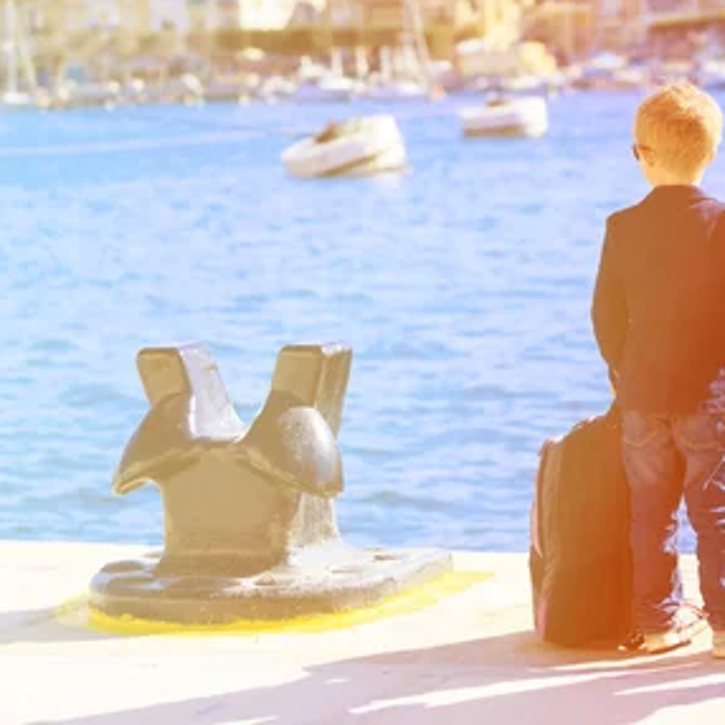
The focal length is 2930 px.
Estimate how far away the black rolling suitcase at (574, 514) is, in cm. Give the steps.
Opposite edges: (581, 421), (581, 649)
Real size ≈ 31.3 cm
Size in pixels = 649 - 421 = 228 px
Distance from the camera = focal length · real size / size in pixels = 2930 · 31.3 / 228 = 402.2 cm
